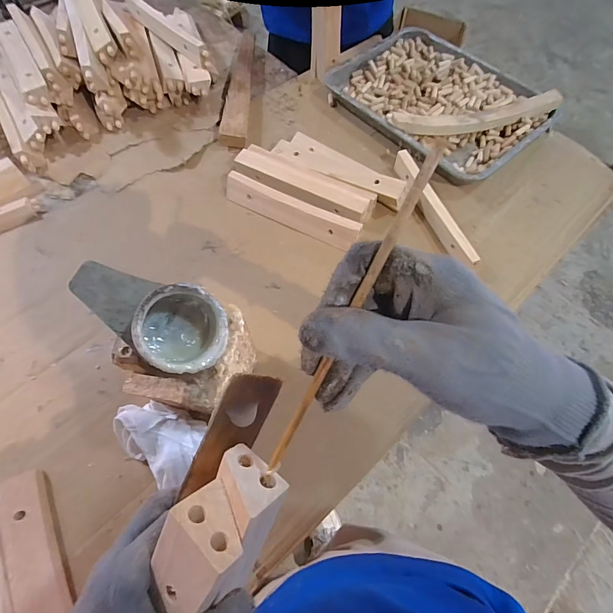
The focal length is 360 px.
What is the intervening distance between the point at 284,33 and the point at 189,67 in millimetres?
378

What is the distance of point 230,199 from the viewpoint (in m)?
0.641

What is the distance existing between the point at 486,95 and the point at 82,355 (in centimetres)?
86.3

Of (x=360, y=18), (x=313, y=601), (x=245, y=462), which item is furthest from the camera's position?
(x=360, y=18)

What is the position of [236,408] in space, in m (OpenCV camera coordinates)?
(-0.042, 0.062, 0.219)

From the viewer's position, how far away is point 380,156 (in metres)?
0.700

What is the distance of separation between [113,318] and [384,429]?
340 millimetres

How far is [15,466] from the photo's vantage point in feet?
1.494

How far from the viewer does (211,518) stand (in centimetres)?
19.1

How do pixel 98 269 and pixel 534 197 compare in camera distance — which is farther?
pixel 534 197

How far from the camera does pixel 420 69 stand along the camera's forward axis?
769 millimetres

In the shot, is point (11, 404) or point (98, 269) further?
point (11, 404)

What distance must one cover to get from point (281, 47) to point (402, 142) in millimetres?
523

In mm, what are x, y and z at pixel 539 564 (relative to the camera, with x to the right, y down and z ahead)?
(678, 751, 1059)

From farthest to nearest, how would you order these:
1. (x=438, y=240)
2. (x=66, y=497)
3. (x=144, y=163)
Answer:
(x=144, y=163)
(x=438, y=240)
(x=66, y=497)

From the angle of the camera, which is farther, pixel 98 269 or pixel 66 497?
pixel 66 497

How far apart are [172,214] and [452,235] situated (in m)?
0.470

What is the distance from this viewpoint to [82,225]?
24.46 inches

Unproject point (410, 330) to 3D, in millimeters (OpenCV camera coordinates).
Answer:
(44, 10, 153)

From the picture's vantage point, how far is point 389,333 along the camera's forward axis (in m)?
0.153

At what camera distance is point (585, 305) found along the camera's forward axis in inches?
56.44

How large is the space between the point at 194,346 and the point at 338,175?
395 millimetres

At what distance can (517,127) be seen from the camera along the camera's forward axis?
0.679 metres
